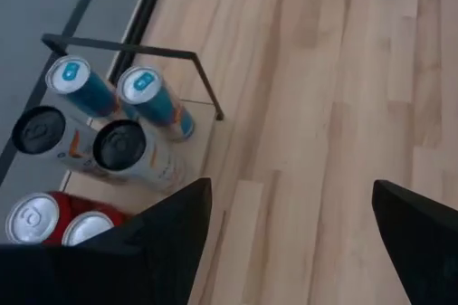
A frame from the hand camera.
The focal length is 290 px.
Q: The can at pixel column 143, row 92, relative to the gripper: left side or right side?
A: left
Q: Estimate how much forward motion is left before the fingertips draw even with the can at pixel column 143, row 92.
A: approximately 9.2 inches
